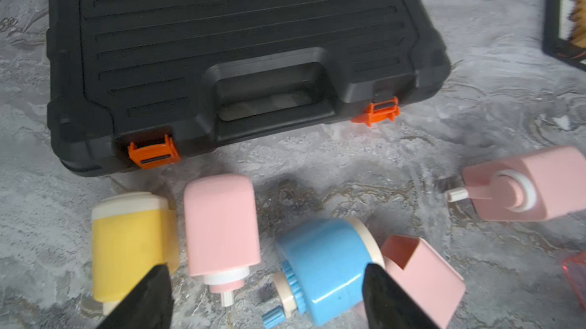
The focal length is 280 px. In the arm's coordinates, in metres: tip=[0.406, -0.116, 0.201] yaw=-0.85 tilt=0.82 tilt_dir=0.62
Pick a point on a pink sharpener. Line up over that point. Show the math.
Pink sharpener: pixel (222, 239)
Spot straight below the gripper: (251, 255)
Gap right in the image ≈ -0.020 m
Gap up in the image ≈ 0.010 m
Image right, in the arm's axes = (cos(yaw), sin(yaw)) = (cos(-0.85), sin(-0.85)) = (0.660, -0.751)
Image up, in the arm's axes = (-sin(yaw), cos(yaw)) = (0.751, 0.660)
Move = gap right × image right + gap up × image up = -0.020 × (0.660, -0.751) + 0.010 × (0.751, 0.660) = (-0.006, 0.022) m
Target = tip + move = (0.406, -0.116) + (-0.006, 0.022) = (0.400, -0.094) m
Length of the move = √((-0.006)² + 0.022²) = 0.023 m
Lined up to begin with (within 0.02 m)? 0.023 ≥ 0.02, so no
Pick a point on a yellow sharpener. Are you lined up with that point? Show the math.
Yellow sharpener: pixel (136, 236)
Spot straight below the gripper: (251, 255)
Gap right in the image ≈ -0.079 m
Gap up in the image ≈ 0.012 m
Image right, in the arm's axes = (cos(yaw), sin(yaw)) = (cos(-0.85), sin(-0.85)) = (0.660, -0.751)
Image up, in the arm's axes = (-sin(yaw), cos(yaw)) = (0.751, 0.660)
Move = gap right × image right + gap up × image up = -0.079 × (0.660, -0.751) + 0.012 × (0.751, 0.660) = (-0.043, 0.067) m
Target = tip + move = (0.406, -0.116) + (-0.043, 0.067) = (0.363, -0.049) m
Length of the move = √((-0.043)² + 0.067²) = 0.080 m
Lined up (within 0.02 m)? 0.080 ≥ 0.02, so no
